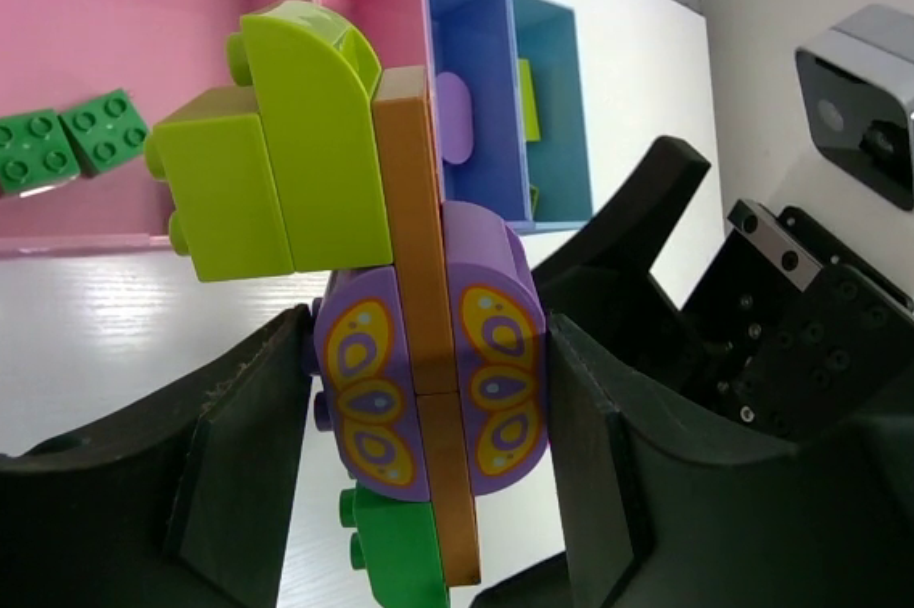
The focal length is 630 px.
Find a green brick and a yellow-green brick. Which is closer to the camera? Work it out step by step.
Green brick: at (24, 147), depth ~ 27.7 cm
Yellow-green brick: at (208, 148), depth ~ 11.0 cm
Comparison: 11.0 < 27.7
Answer: yellow-green brick
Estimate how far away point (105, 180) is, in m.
0.314
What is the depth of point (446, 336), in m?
0.126
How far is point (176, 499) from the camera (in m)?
0.074
